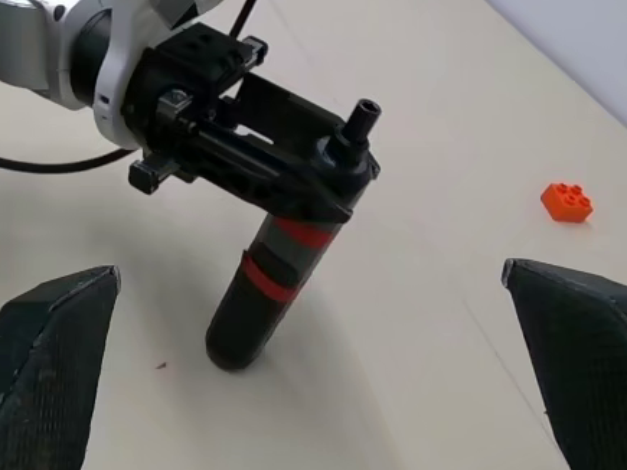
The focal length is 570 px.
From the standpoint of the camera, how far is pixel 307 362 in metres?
0.34

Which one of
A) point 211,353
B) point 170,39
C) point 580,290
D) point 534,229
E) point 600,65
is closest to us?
point 580,290

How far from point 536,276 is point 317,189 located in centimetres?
13.3

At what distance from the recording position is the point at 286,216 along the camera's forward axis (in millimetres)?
231

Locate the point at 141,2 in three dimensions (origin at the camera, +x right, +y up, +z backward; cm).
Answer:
(-6.6, 9.0, -21.3)

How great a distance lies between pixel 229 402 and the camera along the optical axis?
308mm

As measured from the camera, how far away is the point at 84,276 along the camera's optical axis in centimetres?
8.9

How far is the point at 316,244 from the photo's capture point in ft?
0.83

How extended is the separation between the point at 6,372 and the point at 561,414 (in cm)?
7.8

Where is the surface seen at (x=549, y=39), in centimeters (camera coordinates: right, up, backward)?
(32.0, 26.6, -80.0)

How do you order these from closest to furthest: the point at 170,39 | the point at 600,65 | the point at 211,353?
the point at 170,39 → the point at 211,353 → the point at 600,65

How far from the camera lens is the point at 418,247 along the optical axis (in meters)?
0.45

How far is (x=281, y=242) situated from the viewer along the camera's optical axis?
253mm

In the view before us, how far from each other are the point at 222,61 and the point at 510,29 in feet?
2.30

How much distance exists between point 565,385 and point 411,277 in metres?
0.33

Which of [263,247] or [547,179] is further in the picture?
[547,179]

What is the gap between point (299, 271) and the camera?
0.881ft

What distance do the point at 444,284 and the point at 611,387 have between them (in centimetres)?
35.5

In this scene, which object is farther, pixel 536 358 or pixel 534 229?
pixel 534 229

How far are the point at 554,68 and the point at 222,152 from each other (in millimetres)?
673

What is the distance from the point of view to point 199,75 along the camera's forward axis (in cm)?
22.5

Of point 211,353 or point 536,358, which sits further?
point 211,353

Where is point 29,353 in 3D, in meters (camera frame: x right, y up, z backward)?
(-0.033, -0.014, -0.064)
